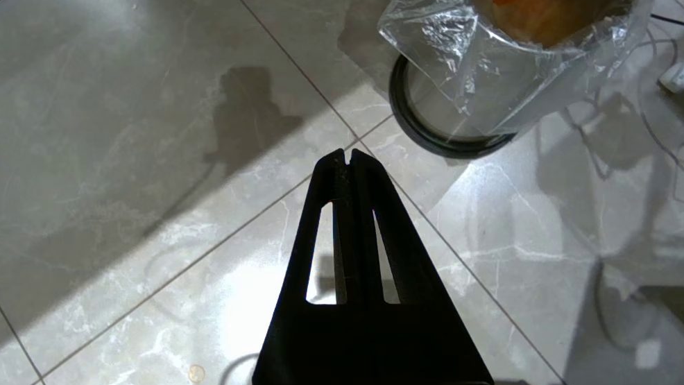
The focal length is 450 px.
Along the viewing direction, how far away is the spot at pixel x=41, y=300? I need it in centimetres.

Around 68.7 cm

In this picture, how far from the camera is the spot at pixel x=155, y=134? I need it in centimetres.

Around 76.4 cm

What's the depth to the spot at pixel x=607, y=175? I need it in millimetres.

Around 787 mm

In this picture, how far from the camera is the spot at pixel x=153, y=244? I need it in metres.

Around 0.717 m

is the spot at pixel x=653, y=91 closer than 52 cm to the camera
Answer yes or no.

No

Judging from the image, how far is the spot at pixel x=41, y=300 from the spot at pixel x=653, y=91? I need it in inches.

Around 42.8 in

